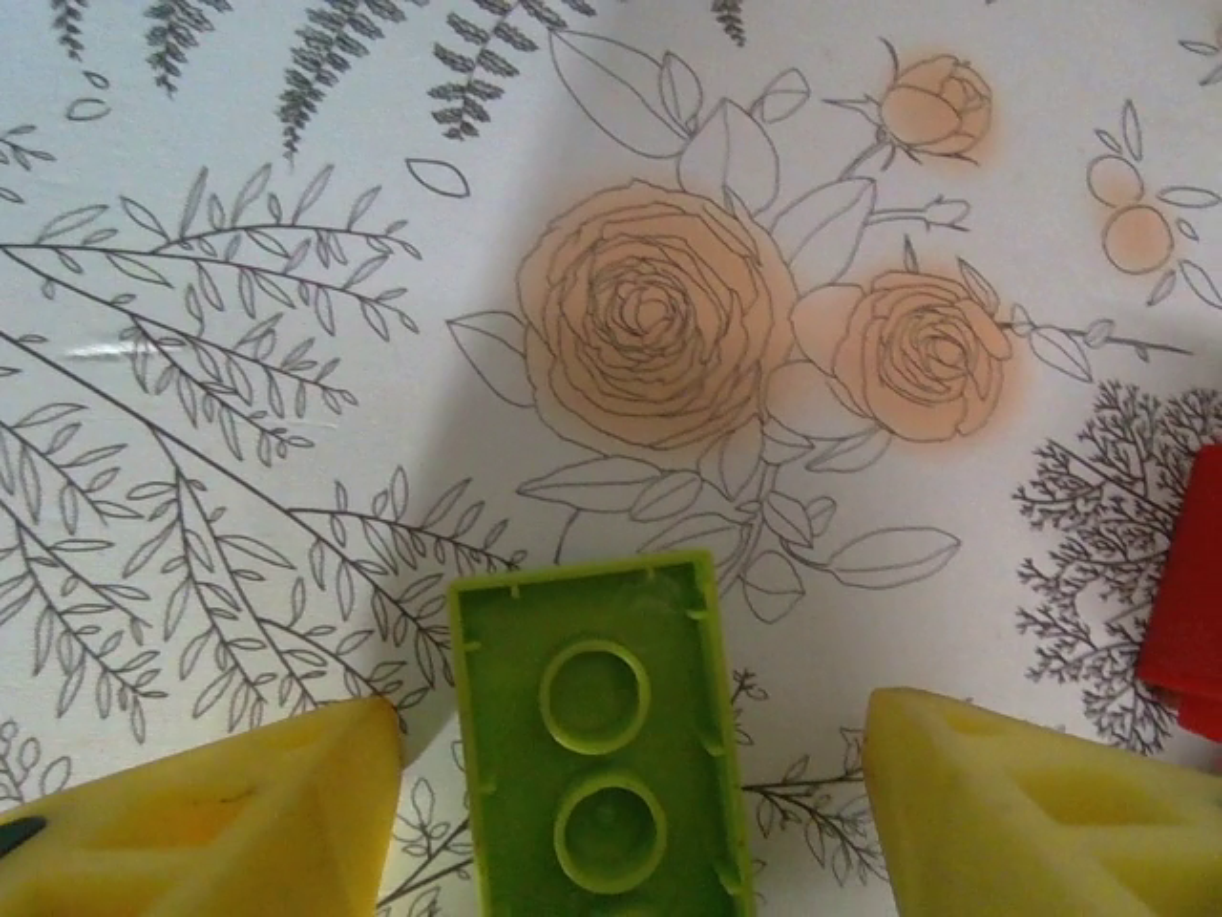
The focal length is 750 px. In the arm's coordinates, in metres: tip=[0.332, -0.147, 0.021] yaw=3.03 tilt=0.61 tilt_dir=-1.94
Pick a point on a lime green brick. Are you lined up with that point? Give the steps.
Lime green brick: pixel (602, 765)
Spot straight below the gripper: (631, 732)
Error right in the picture ≈ -0.004 m
Error up in the picture ≈ -0.003 m
Picture right, in the arm's axes = (cos(yaw), sin(yaw)) = (cos(3.03), sin(3.03)) = (-0.994, 0.111)
Picture up, in the arm's axes = (-sin(yaw), cos(yaw)) = (-0.111, -0.994)
Move = error right * picture right + error up * picture up = -0.004 * (-0.994, 0.111) + (-0.003) * (-0.111, -0.994) = (0.004, 0.003) m
New position = tip + move = (0.332, -0.147) + (0.004, 0.003) = (0.336, -0.144) m
Length of the move = sqrt(0.004^2 + 0.003^2) = 0.005 m
Lined up (within 0.02 m)? 0.005 < 0.02, so yes
